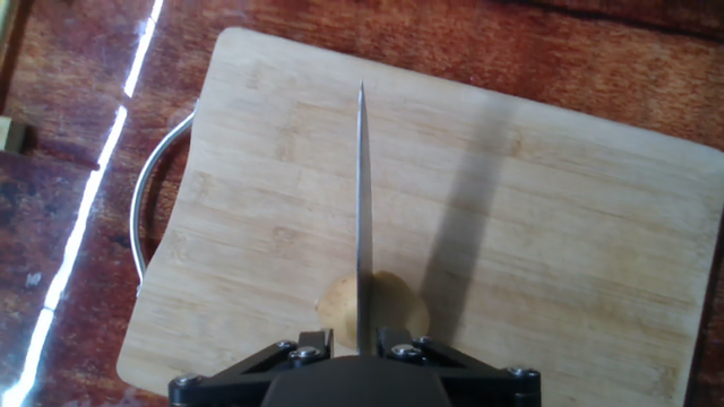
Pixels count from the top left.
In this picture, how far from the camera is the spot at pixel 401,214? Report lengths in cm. Approx. 31.9 centimeters
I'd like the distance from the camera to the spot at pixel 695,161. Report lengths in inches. Approx. 12.5 inches
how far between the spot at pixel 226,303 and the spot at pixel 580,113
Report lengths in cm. Approx. 25.1 centimeters
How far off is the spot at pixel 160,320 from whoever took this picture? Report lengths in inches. Approx. 12.5 inches
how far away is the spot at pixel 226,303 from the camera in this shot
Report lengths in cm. Approx. 31.7 centimeters
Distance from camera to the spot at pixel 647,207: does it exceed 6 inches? Yes
